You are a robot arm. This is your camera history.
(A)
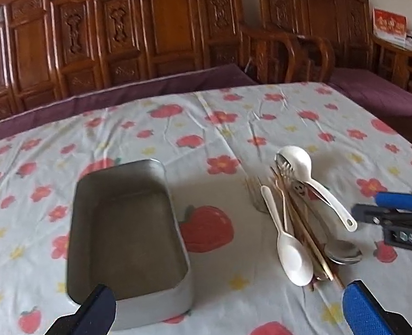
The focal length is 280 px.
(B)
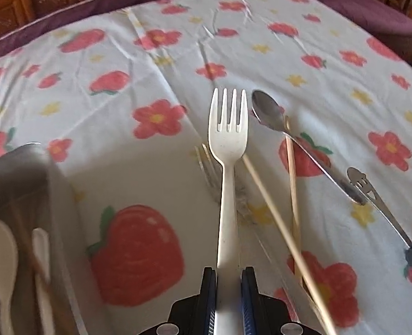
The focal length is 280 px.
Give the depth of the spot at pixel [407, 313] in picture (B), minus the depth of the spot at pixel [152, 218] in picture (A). -20.9 centimeters.
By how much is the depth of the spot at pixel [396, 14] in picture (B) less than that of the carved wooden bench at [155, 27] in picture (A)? 40.5 centimeters.
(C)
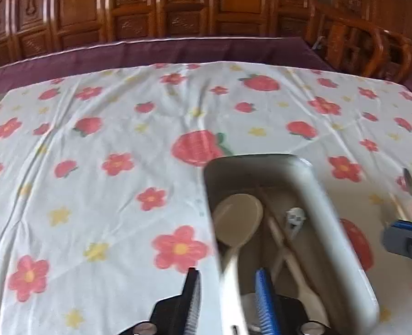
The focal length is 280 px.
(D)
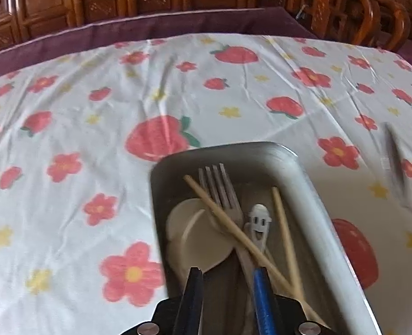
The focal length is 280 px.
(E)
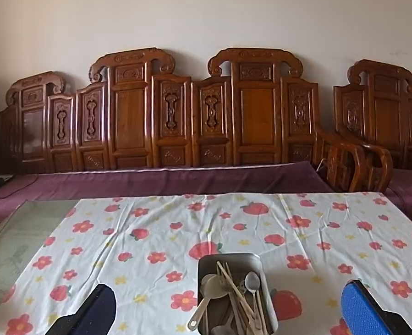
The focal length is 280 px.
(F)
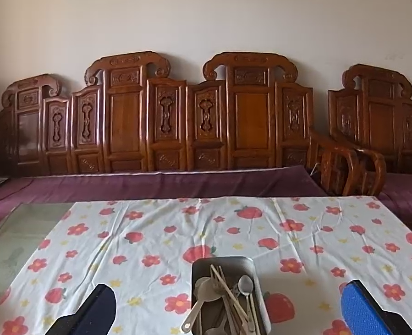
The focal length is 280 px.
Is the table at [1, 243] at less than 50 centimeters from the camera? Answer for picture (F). No.
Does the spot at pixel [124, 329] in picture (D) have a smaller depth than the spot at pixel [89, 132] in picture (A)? Yes.
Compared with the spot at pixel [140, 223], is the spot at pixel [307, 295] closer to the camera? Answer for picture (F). Yes.
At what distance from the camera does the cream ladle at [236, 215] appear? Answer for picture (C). Roughly 27.9 centimeters.
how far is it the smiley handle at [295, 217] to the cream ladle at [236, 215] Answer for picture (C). Roughly 7.2 centimeters.
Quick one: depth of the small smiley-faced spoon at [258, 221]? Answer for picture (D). Roughly 23.2 centimeters.
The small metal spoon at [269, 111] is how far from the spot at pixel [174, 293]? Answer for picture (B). Roughly 17.6 centimeters.
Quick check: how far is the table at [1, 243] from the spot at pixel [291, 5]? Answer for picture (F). Roughly 177.0 centimeters.
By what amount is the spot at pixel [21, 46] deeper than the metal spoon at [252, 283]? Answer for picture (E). Roughly 102.0 centimeters.
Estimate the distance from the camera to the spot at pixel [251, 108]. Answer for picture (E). Roughly 150.4 centimeters.
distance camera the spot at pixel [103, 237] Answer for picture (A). Roughly 33.8 centimeters.
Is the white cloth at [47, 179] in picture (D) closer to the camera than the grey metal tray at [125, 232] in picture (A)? Yes.
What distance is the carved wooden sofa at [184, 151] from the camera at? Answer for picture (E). Roughly 155.1 centimeters.
